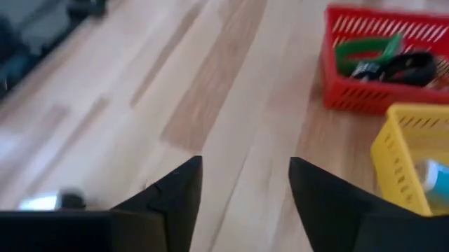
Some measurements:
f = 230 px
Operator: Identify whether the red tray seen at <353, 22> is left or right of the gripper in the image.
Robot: The answer is right.
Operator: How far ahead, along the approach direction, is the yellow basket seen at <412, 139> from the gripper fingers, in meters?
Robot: 0.098 meters from the fingertips.
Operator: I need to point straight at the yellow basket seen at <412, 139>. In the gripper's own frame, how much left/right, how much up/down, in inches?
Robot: Shift 6.5 inches right and 1.2 inches down.
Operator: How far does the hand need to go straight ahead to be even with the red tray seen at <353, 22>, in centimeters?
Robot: I'd say 18.6 centimeters.
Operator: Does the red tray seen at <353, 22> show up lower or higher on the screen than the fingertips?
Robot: The red tray seen at <353, 22> is higher in the image.
